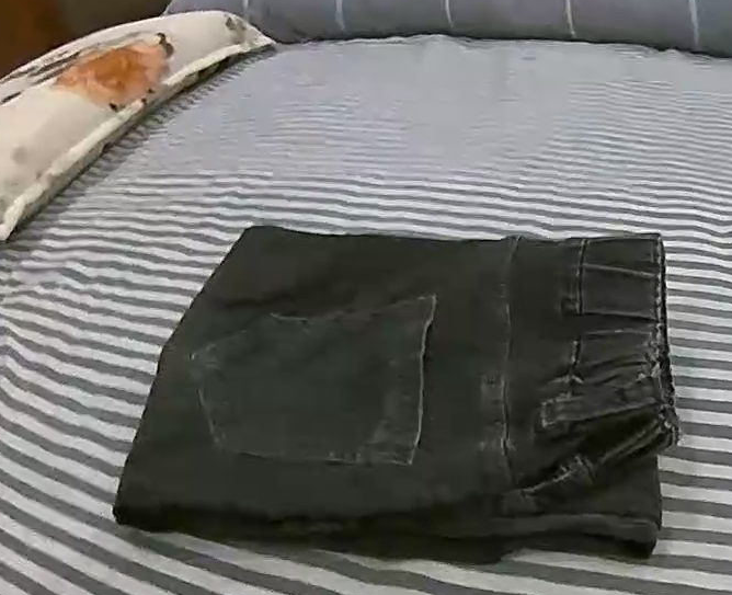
From where the picture was taken, the surface at [68, 94] is about 75 cm away.
From the lens, the surface at [636, 590] is about 27 cm away.
The surface at [238, 581] has a depth from the camera of 31 cm.
Checking the surface at [236, 6] against the surface at [678, 153], the one with less depth is the surface at [678, 153].
The surface at [238, 581] lies at a distance from the surface at [636, 590] of about 19 cm.
By my estimate, the surface at [243, 412] is 37 cm from the camera.
